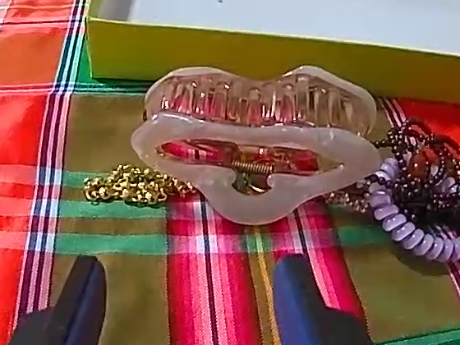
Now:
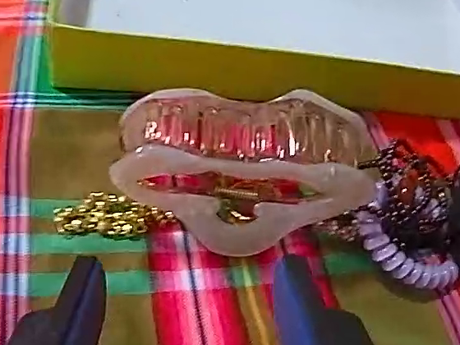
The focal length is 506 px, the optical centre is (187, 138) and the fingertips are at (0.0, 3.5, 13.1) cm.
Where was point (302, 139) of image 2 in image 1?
[305, 109]
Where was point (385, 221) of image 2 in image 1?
[395, 192]
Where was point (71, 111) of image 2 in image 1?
[108, 97]
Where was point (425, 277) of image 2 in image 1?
[435, 248]
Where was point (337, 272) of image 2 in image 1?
[350, 244]
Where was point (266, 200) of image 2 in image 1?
[279, 172]
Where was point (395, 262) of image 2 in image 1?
[404, 232]
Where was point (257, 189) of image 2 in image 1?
[273, 164]
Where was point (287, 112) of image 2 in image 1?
[293, 86]
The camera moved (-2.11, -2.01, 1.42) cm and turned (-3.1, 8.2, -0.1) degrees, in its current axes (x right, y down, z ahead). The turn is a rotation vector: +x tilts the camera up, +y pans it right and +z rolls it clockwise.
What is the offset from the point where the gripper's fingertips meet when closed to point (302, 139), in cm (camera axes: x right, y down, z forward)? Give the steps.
Same point in image 1: (305, 109)
Lens distortion: small
Without the rotation = (305, 109) rotated by (3.1, -8.2, 0.1) degrees = (231, 82)
Shift in x = 231 − 302 = -71 px
Pixels from centre = 231 − 187 = 44 px
Depth = (focal length × move right − pixels from centre × move ahead) ÷ shift = (506 × (-2.11) − 44 × 1.42) ÷ (-71) = (-1067.66 − 62.48) ÷ (-71) = -1130.14 ÷ (-71) = 15.9 cm
Right of the camera = (x − centre x) × depth ÷ focal length = (302 − 187) × 15.9 ÷ 506 = 3.6 cm
Down from the camera = (y − centre y) × depth ÷ focal length = (139 − 138) × 15.9 ÷ 506 = 0.0 cm
From the fingertips = (right, down, depth) − fingertips = (3.6, 0.0, 15.9) − (0.0, 3.5, 13.1) = (3.6, -3.5, 2.8) cm
Between the fingers? no
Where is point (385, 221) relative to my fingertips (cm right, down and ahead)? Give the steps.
Same point in image 1: (395, 192)
Lens distortion: large, but it mostly cancels out here
Without the rotation = (395, 192) rotated by (3.1, -8.2, 0.1) degrees = (314, 163)
Shift in x = 314 − 385 = -71 px
Pixels from centre = 314 − 187 = 127 px
Depth = (focal length × move right − pixels from centre × move ahead) ÷ shift = (506 × (-2.11) − 127 × 1.42) ÷ (-71) = (-1067.66 − 180.34) ÷ (-71) = -1248 ÷ (-71) = 17.6 cm
Right of the camera ≈ 7.4 cm
Down from the camera ≈ 3.1 cm
From the fingertips = (right, down, depth) − fingertips = (7.4, 3.1, 17.6) − (0.0, 3.5, 13.1) = (7.4, -0.4, 4.5) cm
Between the fingers? no
